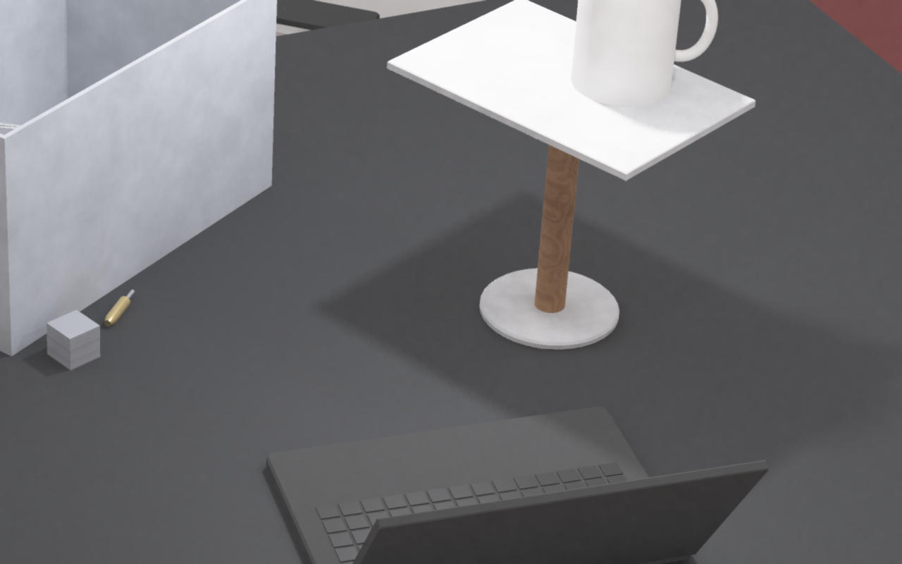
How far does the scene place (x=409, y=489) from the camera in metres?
2.266

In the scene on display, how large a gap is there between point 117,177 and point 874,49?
2629 millimetres

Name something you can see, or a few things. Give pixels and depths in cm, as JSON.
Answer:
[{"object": "plug", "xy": [118, 309], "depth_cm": 247.0}]

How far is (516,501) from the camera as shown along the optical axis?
2.002 m

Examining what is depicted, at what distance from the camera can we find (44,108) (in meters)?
2.765

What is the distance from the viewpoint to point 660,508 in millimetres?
2086

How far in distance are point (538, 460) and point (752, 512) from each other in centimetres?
18.5

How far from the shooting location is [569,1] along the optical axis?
3.063m

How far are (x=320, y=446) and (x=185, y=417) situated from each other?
0.127 metres

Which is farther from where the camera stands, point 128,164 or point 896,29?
point 896,29

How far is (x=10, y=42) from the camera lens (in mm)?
2682

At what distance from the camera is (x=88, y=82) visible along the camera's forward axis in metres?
2.766

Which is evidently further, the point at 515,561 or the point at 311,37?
the point at 311,37

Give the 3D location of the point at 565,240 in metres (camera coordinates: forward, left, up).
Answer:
(2.472, -0.103, 0.037)

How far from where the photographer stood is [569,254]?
8.156ft

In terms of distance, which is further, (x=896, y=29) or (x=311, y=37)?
(x=896, y=29)

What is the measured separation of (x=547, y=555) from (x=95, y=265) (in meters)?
0.574

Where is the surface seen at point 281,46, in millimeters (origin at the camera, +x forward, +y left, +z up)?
(2934, 181, 252)
